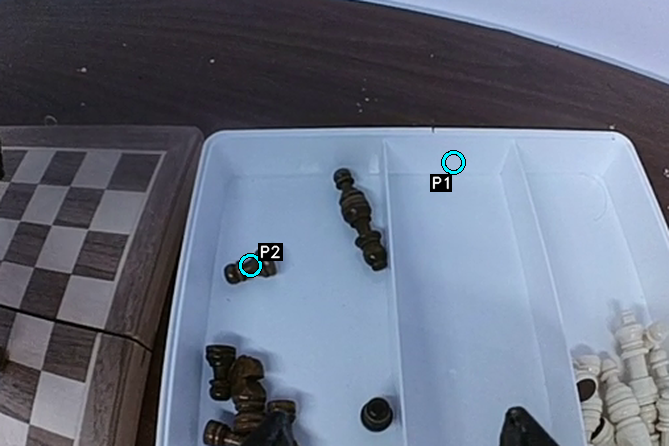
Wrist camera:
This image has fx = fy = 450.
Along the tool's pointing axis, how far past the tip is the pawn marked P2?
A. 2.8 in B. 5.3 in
B.
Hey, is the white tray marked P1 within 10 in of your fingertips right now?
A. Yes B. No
A.
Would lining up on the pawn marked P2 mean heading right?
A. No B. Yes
A.
